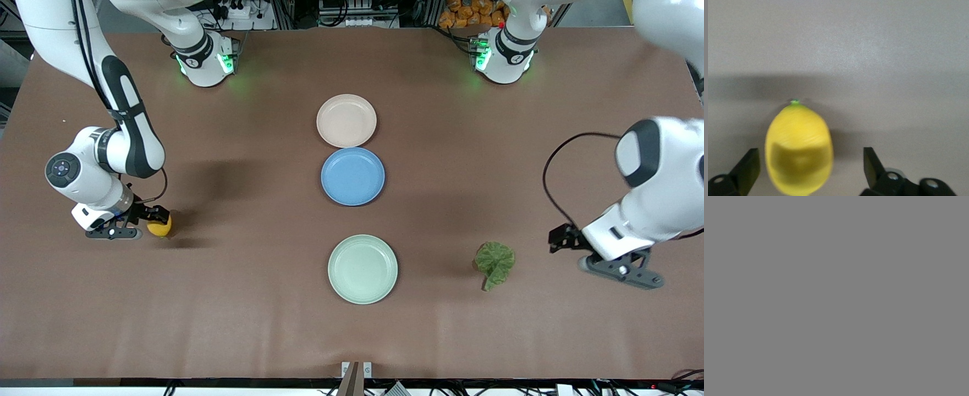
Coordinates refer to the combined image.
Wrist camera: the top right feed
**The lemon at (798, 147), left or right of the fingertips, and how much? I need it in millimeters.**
Left: 11mm.

